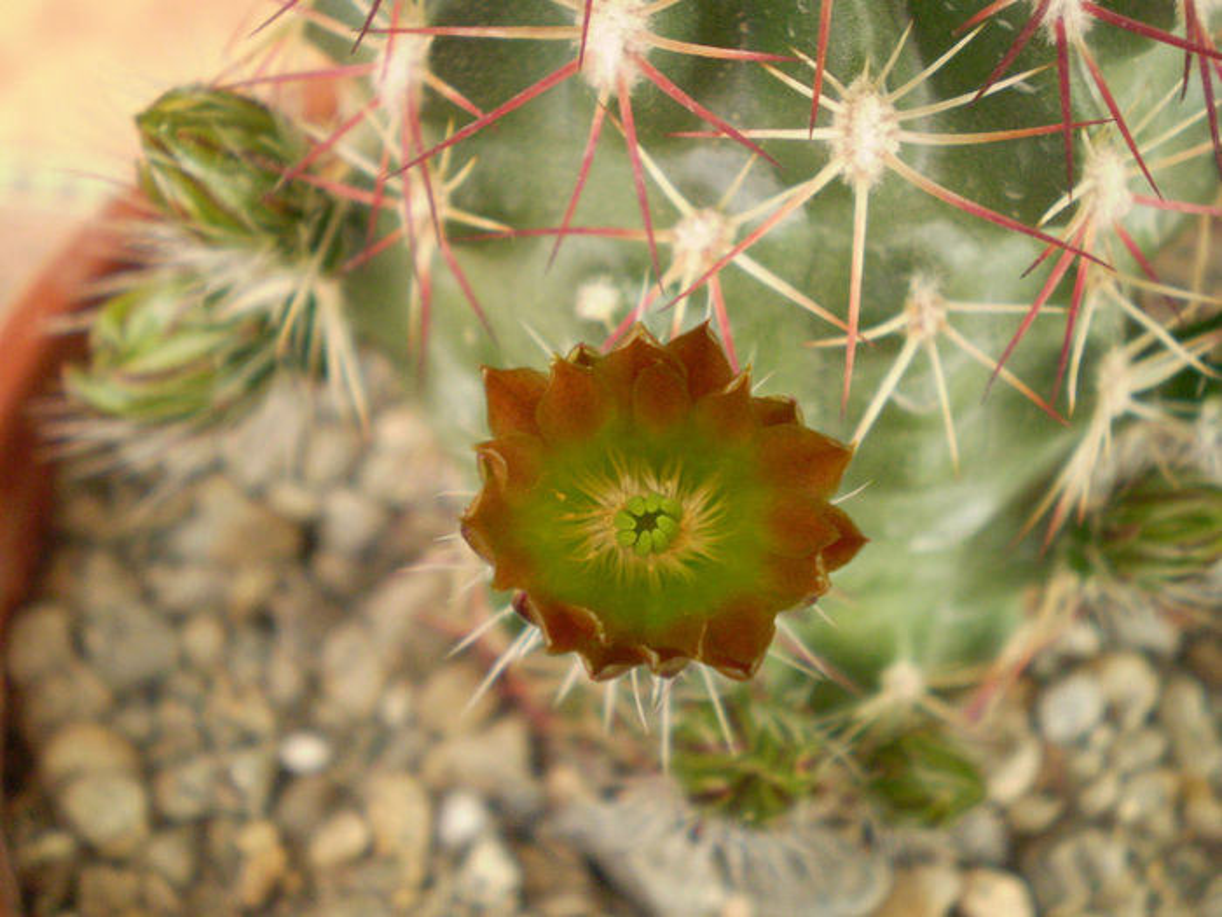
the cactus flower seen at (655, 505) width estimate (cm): 2.4
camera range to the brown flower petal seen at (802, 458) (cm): 11.2
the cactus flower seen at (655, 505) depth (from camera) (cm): 11.3
